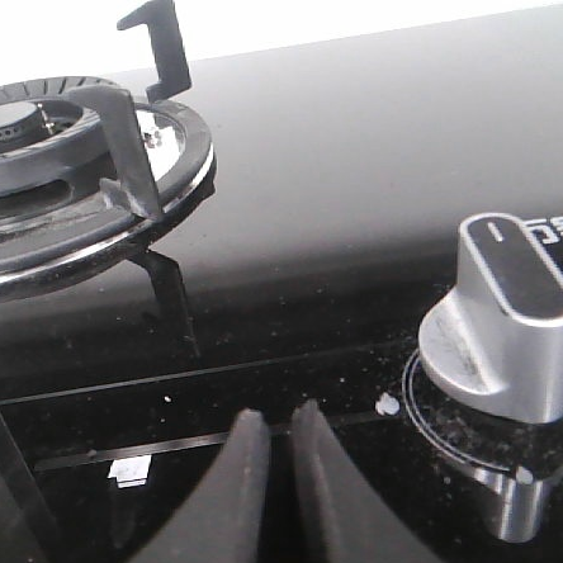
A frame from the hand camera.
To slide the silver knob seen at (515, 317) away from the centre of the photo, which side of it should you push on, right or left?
Left.

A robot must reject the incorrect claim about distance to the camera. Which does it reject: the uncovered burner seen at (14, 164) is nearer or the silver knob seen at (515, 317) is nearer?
The uncovered burner is nearer.

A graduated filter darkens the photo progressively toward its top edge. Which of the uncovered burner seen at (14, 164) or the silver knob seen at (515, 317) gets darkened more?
The uncovered burner.

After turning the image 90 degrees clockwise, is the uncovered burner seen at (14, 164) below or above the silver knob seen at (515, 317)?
Above.

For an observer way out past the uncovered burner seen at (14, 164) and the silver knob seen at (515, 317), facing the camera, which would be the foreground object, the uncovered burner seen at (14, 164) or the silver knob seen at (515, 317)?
The uncovered burner.

